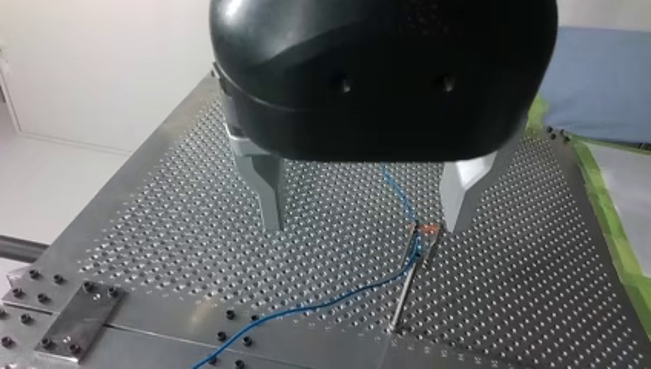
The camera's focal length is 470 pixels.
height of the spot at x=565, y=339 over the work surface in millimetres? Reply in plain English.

The spot at x=565, y=339 is 0 millimetres above the work surface.

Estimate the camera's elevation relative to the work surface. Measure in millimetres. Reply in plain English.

The lens's height over the work surface is 463 millimetres.

